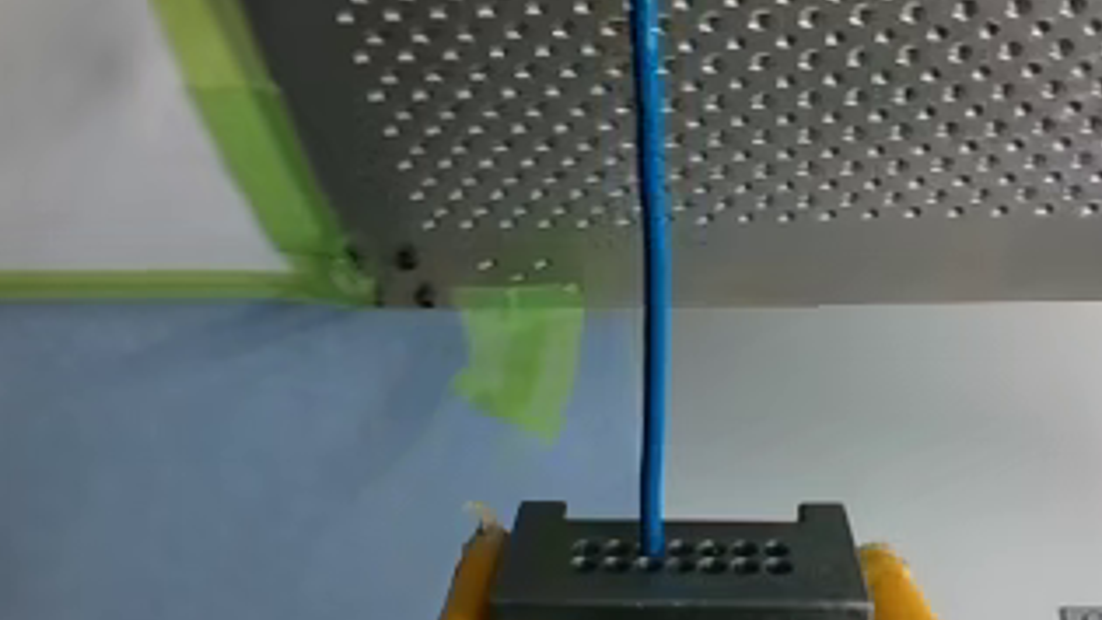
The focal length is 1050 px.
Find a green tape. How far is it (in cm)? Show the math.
Pixel: (523, 320)
Edge pixels: (519, 288), (519, 425)
Span in the image = 425 − 288 = 137 px
True span ≈ 7.6 cm
Depth = focal length × true span / span in the image = 1050 × 7.6 / 137 = 58.2 cm
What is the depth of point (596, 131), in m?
0.480
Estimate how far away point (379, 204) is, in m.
0.530
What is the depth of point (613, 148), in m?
0.489
